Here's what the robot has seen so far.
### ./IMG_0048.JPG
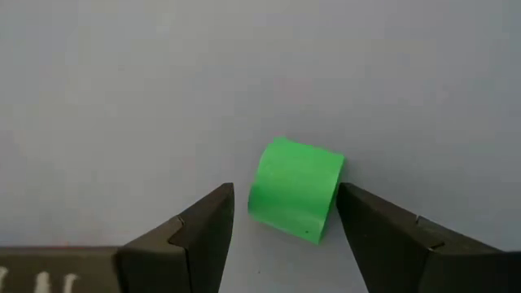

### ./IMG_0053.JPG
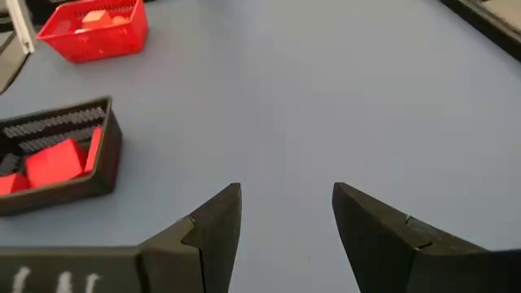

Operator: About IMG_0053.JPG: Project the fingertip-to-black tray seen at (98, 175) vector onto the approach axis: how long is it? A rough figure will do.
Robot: 13 cm
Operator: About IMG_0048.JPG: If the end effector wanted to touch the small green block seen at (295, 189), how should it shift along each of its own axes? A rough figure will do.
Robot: 0 cm to the right, 1 cm up, 1 cm back
